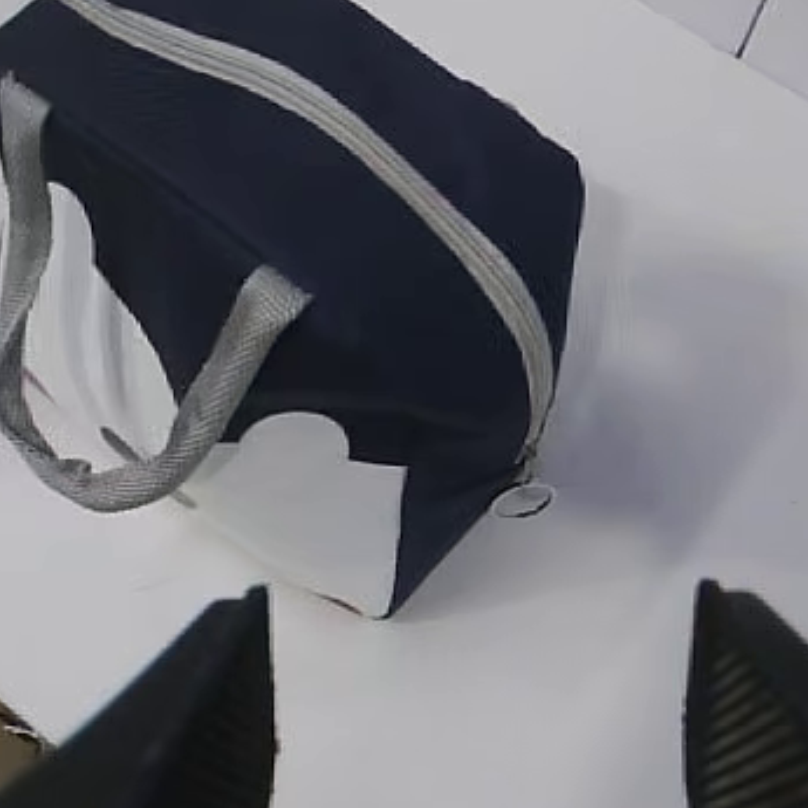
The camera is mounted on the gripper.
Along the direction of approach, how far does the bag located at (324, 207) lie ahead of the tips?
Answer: That'd be 10.0 inches.
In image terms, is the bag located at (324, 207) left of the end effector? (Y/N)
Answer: Y.
